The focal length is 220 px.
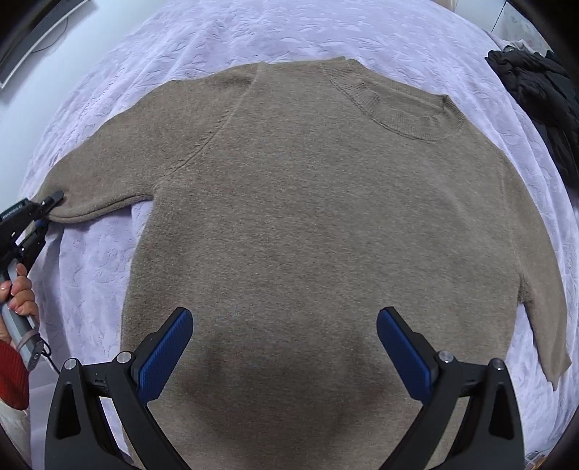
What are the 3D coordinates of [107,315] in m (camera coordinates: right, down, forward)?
(-0.184, 0.073, 0.169)

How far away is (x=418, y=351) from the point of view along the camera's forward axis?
68 millimetres

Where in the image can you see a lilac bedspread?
[254,32]

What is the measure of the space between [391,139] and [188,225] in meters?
0.20

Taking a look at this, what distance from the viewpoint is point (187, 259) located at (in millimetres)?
168

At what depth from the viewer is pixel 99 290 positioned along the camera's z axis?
173 millimetres

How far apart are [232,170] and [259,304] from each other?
113 millimetres

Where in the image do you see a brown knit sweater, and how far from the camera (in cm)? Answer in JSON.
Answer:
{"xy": [318, 225], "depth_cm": 17.1}

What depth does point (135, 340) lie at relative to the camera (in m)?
0.15

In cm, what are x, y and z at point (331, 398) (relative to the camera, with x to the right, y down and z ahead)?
(3.8, 12.3, 14.4)

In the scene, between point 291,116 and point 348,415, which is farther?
point 291,116

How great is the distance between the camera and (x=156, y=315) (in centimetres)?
15.6

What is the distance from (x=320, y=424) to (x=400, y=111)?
1.031ft

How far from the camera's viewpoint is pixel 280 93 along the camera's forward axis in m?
0.19

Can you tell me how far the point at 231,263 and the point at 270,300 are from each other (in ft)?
0.13

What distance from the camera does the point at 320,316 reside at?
159 mm

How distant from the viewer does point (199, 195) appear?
17.5 centimetres
